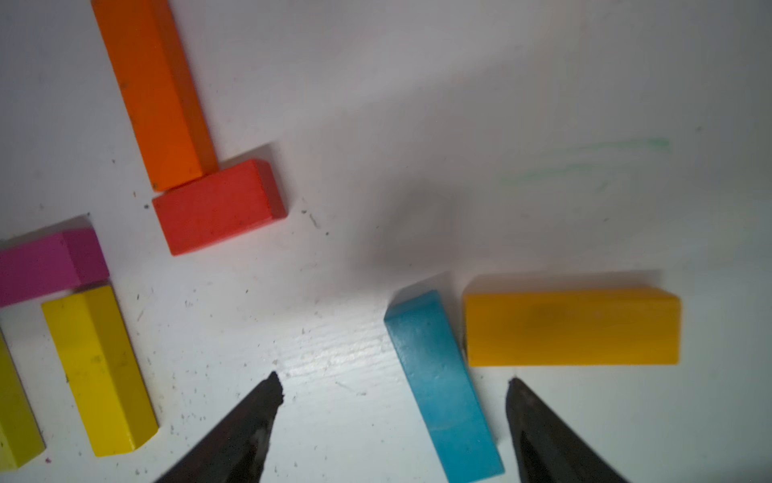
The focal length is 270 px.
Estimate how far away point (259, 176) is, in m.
0.13
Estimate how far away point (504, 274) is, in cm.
14.0
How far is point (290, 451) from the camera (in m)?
0.17
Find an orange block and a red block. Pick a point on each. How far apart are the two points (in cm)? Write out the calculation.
Orange block: at (138, 27), depth ≈ 13.0 cm
Red block: at (223, 205), depth ≈ 13.4 cm
Difference across the image ≈ 8.9 cm
Depth difference = 13.4 − 13.0 = 0.4 cm
Straight-line distance = √(difference across the image² + depth difference²) = √(8.9² + 0.4²) = 8.9 cm
